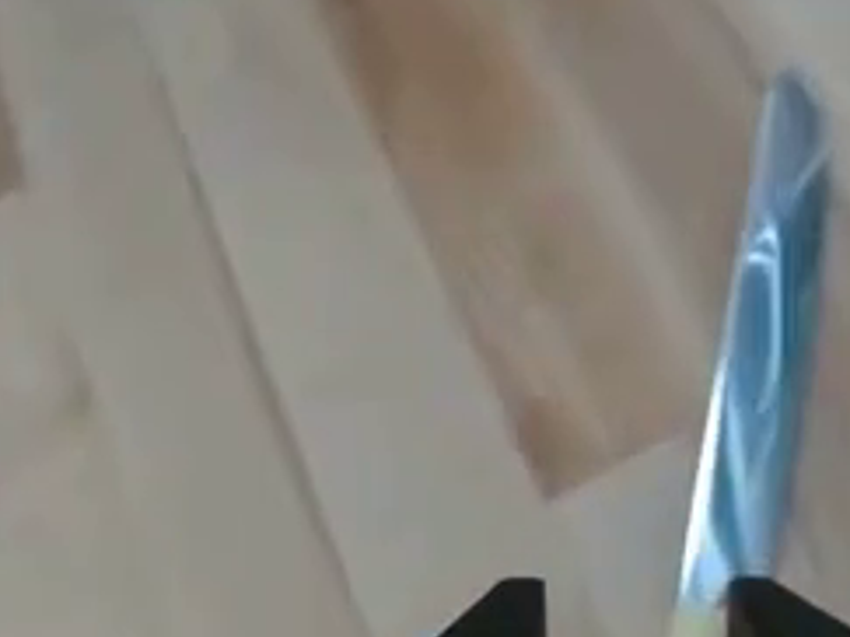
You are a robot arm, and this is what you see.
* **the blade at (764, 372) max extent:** 10 cm
